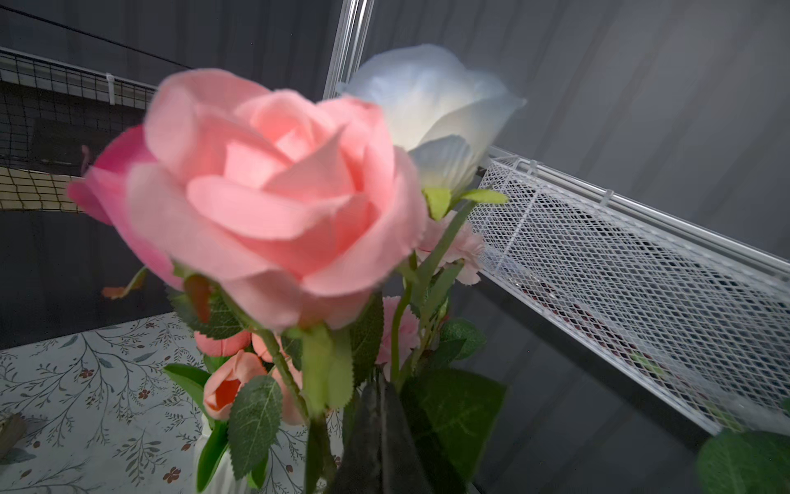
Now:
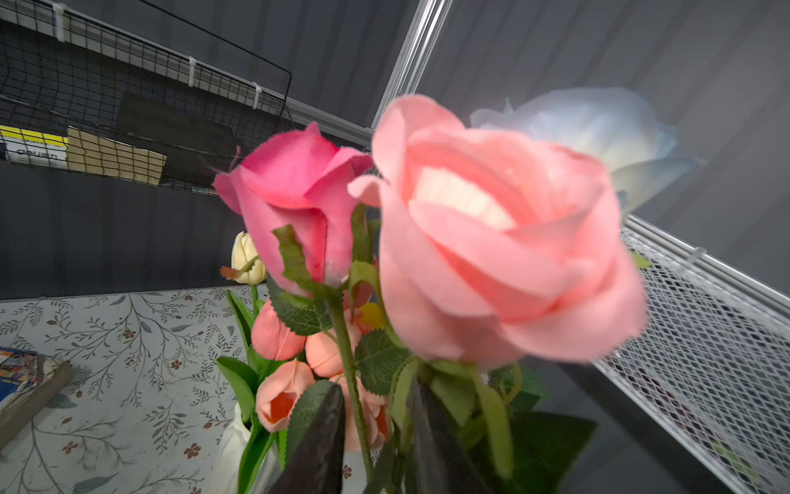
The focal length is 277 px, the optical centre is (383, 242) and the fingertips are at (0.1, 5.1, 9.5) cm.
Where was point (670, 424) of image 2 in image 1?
[607, 353]
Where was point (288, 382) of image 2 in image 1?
[230, 371]
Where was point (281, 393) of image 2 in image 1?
[223, 381]
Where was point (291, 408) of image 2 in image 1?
[235, 393]
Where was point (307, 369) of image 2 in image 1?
[253, 357]
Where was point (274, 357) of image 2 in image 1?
[221, 354]
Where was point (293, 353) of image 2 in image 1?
[239, 346]
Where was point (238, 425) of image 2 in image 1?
[206, 432]
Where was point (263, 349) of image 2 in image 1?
[206, 346]
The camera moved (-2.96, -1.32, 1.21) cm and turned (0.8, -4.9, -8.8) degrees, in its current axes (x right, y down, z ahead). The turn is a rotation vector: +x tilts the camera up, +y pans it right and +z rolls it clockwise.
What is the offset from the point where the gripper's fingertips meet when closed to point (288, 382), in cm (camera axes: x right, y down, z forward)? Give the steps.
Same point in image 1: (230, 371)
Lens distortion: small
With the camera's turn undone = (230, 371) rotated by (-0.8, 4.9, 8.8) degrees = (242, 348)
Disparity in x = 242 − 288 = -46 px
Pixels from centre = 242 − 383 = -141 px
Depth = (focal length × move right − pixels from centre × move ahead) / disparity = (277 × (-2.96) − (-141) × 1.21) / (-46) = (-819.92 − (-170.61)) / (-46) = -649.31 / (-46) = 14.1 cm
Right of the camera ≈ -4.8 cm
Down from the camera ≈ 6.7 cm
From the fingertips = (right, down, depth) − fingertips = (-4.8, 6.7, 14.1) − (0.1, 5.1, 9.5) = (-4.9, 1.6, 4.6) cm
Is that point where the fingertips would close? no
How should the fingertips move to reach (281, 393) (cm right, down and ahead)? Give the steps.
Same point in image 1: (223, 381)
Lens distortion: small
With the camera's turn undone = (223, 381) rotated by (-0.8, 4.9, 8.8) degrees = (234, 356)
Disparity in x = 234 − 281 = -47 px
Pixels from centre = 234 − 383 = -149 px
Depth = (focal length × move right − pixels from centre × move ahead) / disparity = (277 × (-2.96) − (-149) × 1.21) / (-47) = (-819.92 − (-180.29)) / (-47) = -639.63 / (-47) = 13.6 cm
Right of the camera ≈ -5.0 cm
Down from the camera ≈ 6.9 cm
From the fingertips = (right, down, depth) − fingertips = (-5.0, 6.9, 13.6) − (0.1, 5.1, 9.5) = (-5.1, 1.8, 4.1) cm
Is that point where the fingertips would close? no
